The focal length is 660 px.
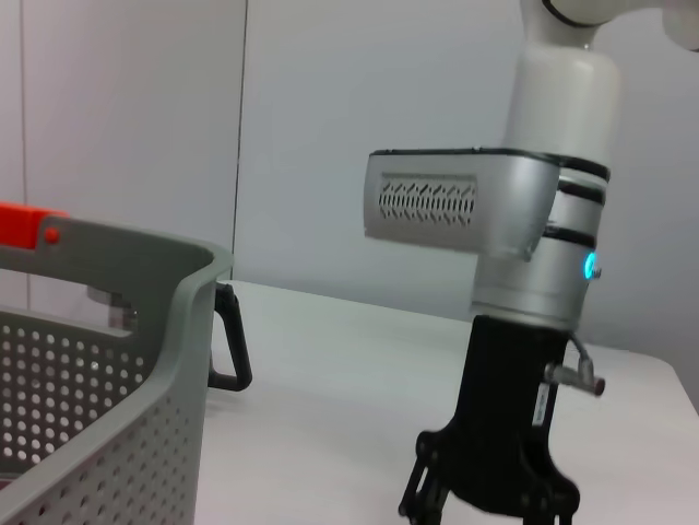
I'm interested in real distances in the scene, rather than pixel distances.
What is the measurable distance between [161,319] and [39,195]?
257 millimetres

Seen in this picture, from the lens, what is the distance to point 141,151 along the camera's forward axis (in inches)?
27.37

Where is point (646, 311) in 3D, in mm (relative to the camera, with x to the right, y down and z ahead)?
(389, 57, 861)

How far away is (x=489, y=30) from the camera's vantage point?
2.698ft

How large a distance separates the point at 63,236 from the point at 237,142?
0.556 meters

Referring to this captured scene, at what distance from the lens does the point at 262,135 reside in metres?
0.904

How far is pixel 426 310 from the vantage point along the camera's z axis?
0.925 meters

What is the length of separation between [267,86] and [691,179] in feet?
1.782

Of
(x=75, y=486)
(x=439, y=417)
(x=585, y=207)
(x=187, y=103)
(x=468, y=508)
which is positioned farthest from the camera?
(x=187, y=103)

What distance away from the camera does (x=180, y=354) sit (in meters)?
0.279

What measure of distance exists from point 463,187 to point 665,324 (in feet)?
2.094

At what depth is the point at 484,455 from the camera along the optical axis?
358mm

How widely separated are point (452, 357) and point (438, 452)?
1.239 feet

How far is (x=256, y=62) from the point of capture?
0.881m

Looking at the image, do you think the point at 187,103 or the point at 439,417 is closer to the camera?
the point at 439,417

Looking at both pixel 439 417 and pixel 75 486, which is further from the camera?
pixel 439 417

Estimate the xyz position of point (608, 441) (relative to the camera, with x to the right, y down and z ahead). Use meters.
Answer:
(0.237, 0.155, 0.596)

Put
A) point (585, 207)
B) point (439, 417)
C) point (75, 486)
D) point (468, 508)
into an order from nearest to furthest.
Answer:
point (75, 486) < point (585, 207) < point (468, 508) < point (439, 417)

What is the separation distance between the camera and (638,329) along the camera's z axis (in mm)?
868

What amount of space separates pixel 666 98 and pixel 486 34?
0.745ft

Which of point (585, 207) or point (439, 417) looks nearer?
point (585, 207)

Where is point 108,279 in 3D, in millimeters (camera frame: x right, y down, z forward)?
(-131, 7, 377)

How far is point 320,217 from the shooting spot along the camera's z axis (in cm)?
91.9
